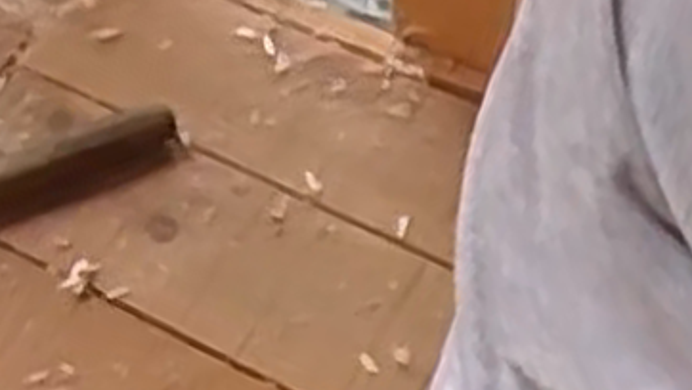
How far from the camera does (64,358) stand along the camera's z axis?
0.582 metres

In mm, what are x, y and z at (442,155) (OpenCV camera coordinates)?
(41, -17, 654)

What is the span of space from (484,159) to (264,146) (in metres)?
0.183

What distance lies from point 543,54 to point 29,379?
0.238m

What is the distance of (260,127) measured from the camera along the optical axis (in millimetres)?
651

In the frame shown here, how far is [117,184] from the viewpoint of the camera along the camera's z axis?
62.7 centimetres

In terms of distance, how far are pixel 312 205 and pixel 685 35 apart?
8.77 inches

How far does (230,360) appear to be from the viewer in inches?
23.01

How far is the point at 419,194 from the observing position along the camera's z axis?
25.19 inches

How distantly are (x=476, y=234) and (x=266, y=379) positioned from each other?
14.4 centimetres

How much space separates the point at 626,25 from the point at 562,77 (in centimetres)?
2.4

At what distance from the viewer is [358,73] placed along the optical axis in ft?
2.211

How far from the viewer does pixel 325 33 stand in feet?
2.273

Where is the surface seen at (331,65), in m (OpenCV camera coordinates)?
(-0.006, -0.057, 0.677)

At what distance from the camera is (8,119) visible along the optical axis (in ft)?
2.125

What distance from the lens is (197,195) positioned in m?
0.629

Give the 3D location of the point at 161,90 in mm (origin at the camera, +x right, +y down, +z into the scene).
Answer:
(-80, -45, 661)
